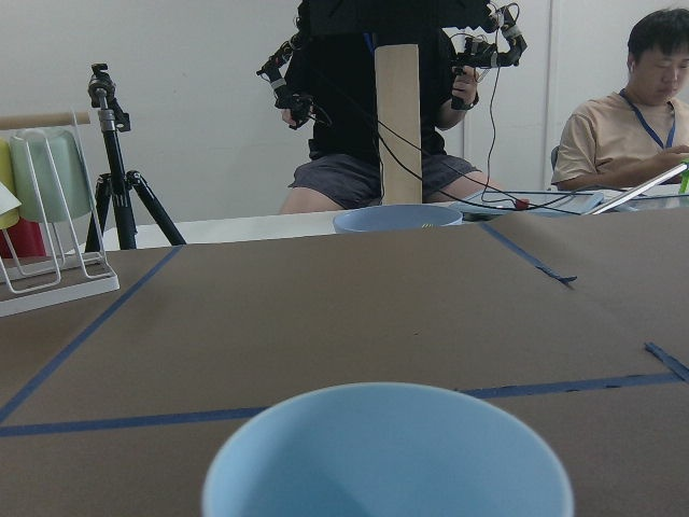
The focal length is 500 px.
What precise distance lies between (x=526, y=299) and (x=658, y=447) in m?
0.187

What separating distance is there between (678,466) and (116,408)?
29.4cm

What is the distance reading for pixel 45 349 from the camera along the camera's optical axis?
383mm

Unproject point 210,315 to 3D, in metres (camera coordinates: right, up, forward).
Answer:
(-0.115, -0.046, 0.428)

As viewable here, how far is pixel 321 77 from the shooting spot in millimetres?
1409

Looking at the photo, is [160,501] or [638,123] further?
[638,123]

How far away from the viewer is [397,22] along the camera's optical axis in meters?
1.140

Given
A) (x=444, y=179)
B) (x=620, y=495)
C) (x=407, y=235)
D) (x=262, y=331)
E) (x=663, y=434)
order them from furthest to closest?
1. (x=444, y=179)
2. (x=407, y=235)
3. (x=262, y=331)
4. (x=663, y=434)
5. (x=620, y=495)

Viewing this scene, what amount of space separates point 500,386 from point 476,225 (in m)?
0.396

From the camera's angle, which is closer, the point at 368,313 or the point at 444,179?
the point at 368,313

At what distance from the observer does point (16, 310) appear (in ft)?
1.516

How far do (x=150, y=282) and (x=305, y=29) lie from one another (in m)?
0.902

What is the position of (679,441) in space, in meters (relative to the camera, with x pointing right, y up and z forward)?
(0.159, -0.085, 0.236)

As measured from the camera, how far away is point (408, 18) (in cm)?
113.7

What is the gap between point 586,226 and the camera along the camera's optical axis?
62.2 cm

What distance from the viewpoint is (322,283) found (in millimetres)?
484

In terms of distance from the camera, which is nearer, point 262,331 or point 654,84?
point 262,331

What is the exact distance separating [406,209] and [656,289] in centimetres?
47.1

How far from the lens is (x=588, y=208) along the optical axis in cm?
101.2

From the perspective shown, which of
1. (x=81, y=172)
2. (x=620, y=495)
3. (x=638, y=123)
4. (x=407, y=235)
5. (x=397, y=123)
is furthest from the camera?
(x=638, y=123)

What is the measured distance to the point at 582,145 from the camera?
5.384ft

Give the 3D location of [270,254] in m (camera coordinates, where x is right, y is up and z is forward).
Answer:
(-0.089, 0.008, 0.597)

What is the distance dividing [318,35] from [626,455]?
1.120 m
